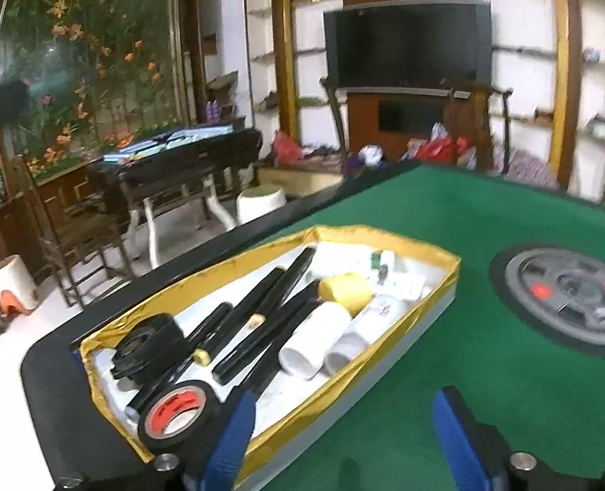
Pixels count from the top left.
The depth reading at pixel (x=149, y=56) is 2.7 meters.
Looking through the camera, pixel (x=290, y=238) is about 0.4 meters away.
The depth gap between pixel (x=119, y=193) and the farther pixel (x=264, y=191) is 0.5 meters.
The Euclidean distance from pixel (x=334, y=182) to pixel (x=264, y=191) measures 0.6 meters.
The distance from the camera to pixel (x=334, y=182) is 2.5 meters.
